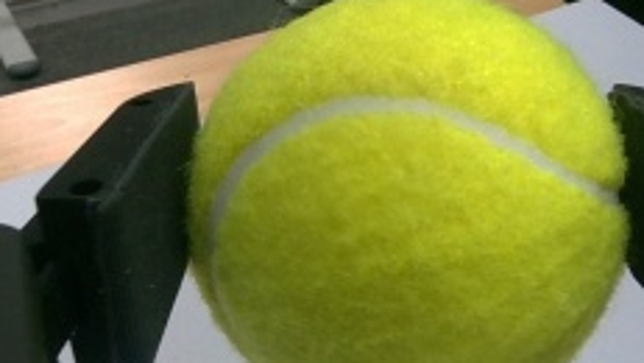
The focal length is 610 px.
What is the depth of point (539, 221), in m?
0.083
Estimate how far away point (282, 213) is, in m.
0.084
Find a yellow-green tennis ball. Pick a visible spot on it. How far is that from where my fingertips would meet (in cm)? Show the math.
Where the fingertips would meet: pixel (389, 152), depth ≈ 10.8 cm
Yellow-green tennis ball: pixel (408, 227), depth ≈ 8.1 cm
Ahead = object depth - fingertip depth = 8.1 - 10.8 = -2.7 cm
Right of the fingertips ≈ 0.1 cm
Down from the fingertips ≈ 1.1 cm
Straight-line distance = √(ahead² + right² + down²) = √((-2.7)² + 0.1² + 1.1²) = 2.9 cm
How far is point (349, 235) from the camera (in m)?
0.082
